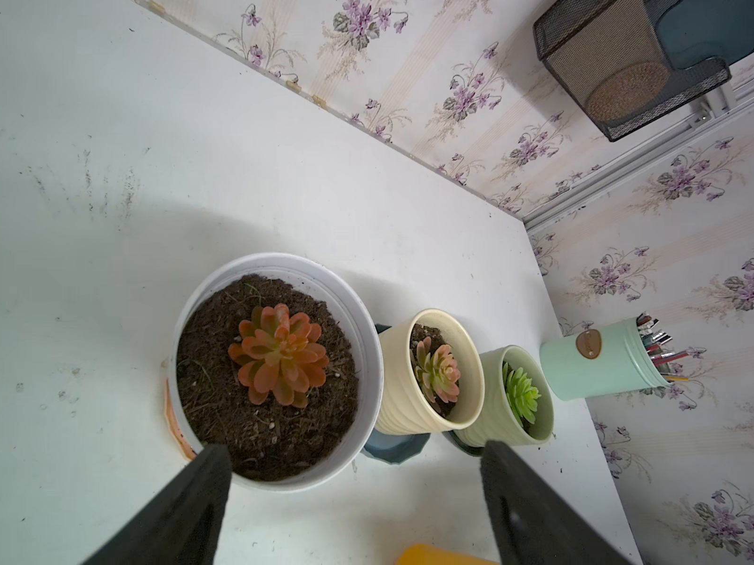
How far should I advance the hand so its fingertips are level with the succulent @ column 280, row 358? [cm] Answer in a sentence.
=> The along-axis distance from the fingertips to the succulent @ column 280, row 358 works out to 8.6 cm.
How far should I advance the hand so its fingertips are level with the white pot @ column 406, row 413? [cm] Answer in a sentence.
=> The along-axis distance from the fingertips to the white pot @ column 406, row 413 works out to 13.5 cm.
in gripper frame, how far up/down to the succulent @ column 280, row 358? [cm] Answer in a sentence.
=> The TCP, moving up or down in gripper coordinates to center on the succulent @ column 280, row 358, needs to go 3.6 cm down.
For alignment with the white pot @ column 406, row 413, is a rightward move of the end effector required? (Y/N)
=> Y
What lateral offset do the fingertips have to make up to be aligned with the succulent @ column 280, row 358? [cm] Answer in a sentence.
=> For the fingers to line up with the succulent @ column 280, row 358, the hand should shift 4.6 cm to the left.
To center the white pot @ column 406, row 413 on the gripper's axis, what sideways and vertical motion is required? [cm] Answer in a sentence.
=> To line the gripper up with the white pot @ column 406, row 413 in its own frame, it should move 4.2 cm to the right and 13.5 cm down.
